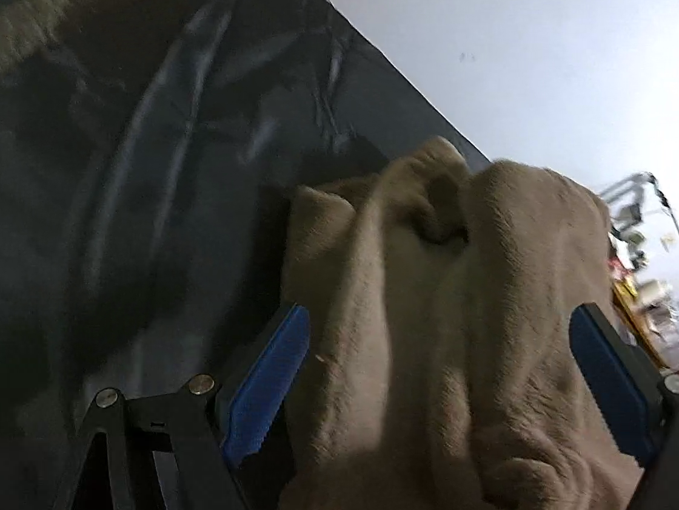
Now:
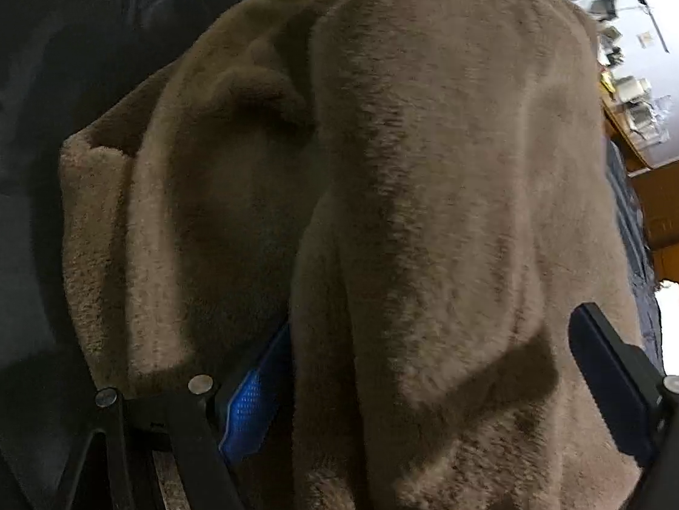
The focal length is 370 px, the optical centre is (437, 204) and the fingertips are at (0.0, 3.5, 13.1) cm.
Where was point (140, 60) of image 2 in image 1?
[334, 170]
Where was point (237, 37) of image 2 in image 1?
[407, 176]
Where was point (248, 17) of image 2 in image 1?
[411, 168]
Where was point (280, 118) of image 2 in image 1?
[424, 233]
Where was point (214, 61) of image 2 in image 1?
[398, 183]
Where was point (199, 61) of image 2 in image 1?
[392, 178]
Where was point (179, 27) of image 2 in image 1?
[355, 160]
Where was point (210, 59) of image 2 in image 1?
[396, 181]
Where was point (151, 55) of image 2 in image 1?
[340, 170]
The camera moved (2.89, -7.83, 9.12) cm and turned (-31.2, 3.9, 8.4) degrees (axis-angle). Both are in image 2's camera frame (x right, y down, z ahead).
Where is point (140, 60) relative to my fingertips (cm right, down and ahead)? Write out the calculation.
In image 1: (334, 170)
Lens distortion: too large to triangulate
Estimated depth ≈ 11.7 cm
Right of the camera ≈ -13.5 cm
Down from the camera ≈ -6.5 cm
From the fingertips = (right, down, depth) − fingertips = (-13.5, -6.5, 11.7) − (0.0, 3.5, 13.1) = (-13.5, -10.0, -1.4) cm
Between the fingers? no
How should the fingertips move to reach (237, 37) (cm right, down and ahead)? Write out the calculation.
In image 1: (407, 176)
Lens distortion: too large to triangulate
Estimated depth ≈ 12.2 cm
Right of the camera ≈ -8.1 cm
Down from the camera ≈ -6.7 cm
From the fingertips = (right, down, depth) − fingertips = (-8.1, -6.7, 12.2) − (0.0, 3.5, 13.1) = (-8.1, -10.2, -0.9) cm
Between the fingers? no
